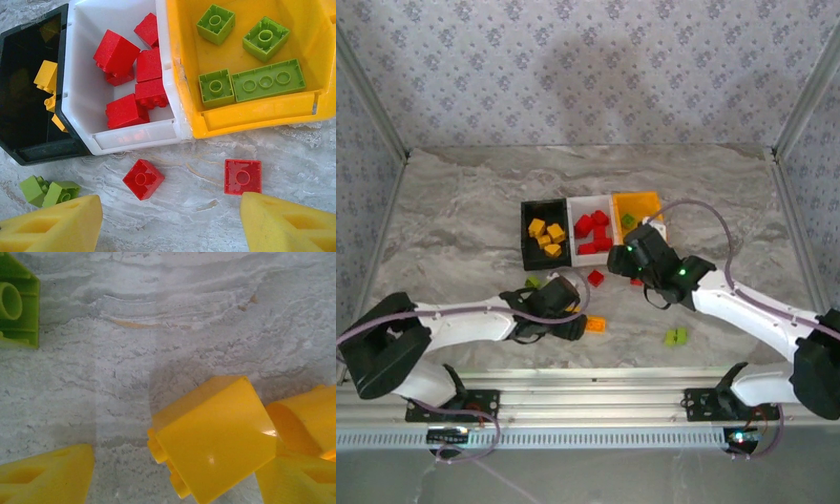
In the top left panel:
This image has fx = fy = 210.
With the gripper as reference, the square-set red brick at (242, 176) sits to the right.
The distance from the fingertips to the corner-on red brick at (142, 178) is 0.135 m.
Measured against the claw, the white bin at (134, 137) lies left.
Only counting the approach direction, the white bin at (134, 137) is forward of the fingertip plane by 0.121 m.
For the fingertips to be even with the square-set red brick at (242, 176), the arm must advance 0.080 m.
